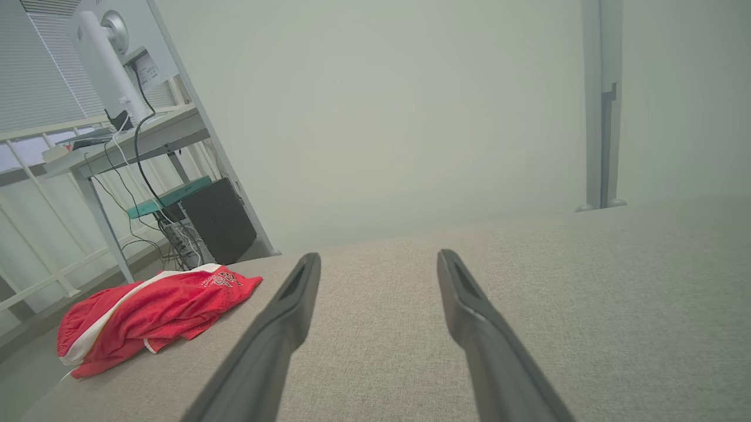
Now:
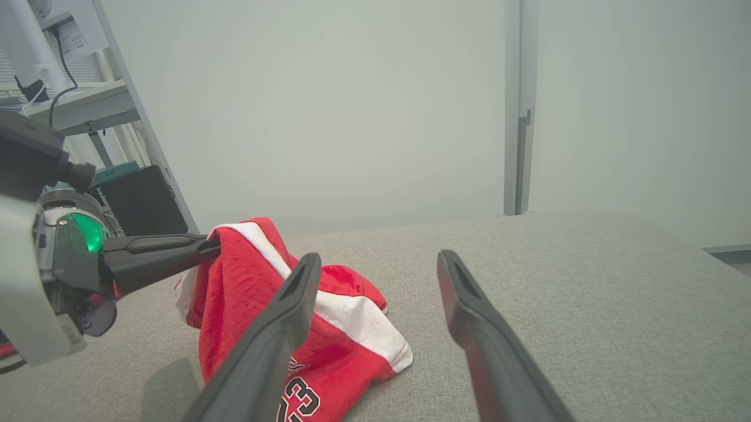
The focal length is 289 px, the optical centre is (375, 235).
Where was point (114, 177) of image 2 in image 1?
[192, 192]
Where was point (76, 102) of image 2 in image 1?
[155, 128]
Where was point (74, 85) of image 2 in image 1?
[152, 112]
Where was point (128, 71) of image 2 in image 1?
[197, 94]
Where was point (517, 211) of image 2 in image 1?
[604, 201]
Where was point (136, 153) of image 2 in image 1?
[208, 168]
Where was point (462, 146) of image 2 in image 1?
[533, 132]
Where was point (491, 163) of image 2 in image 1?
[570, 149]
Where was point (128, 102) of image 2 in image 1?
[199, 122]
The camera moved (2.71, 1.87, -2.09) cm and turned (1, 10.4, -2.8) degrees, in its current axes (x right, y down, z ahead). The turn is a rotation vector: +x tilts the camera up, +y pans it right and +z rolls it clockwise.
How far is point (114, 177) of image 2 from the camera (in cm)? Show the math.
In image 1: (192, 192)
Lens distortion: small
With the camera's turn undone = (192, 192) rotated by (-1, -10.4, 2.8) degrees = (111, 180)
Parallax in x = 111 − 114 = -3 px, too small to triangulate
Estimated depth ≈ 130.8 cm
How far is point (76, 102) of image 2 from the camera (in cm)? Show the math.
In image 1: (155, 128)
Lens distortion: too large to triangulate
Estimated depth ≈ 81.3 cm
